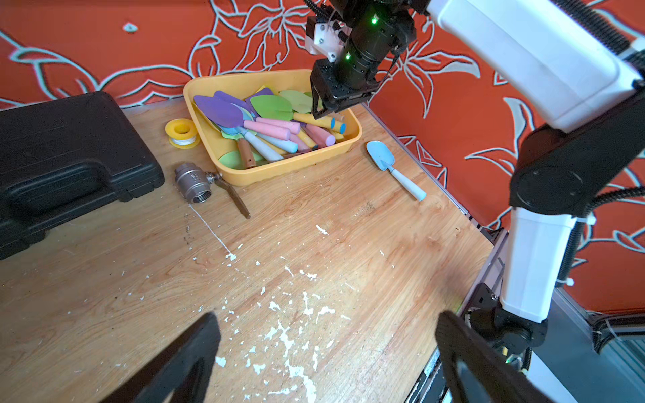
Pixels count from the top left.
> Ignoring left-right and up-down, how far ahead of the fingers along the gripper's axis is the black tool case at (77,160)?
Roughly 10.0 inches ahead of the tips.
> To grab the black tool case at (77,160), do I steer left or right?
My answer: left.
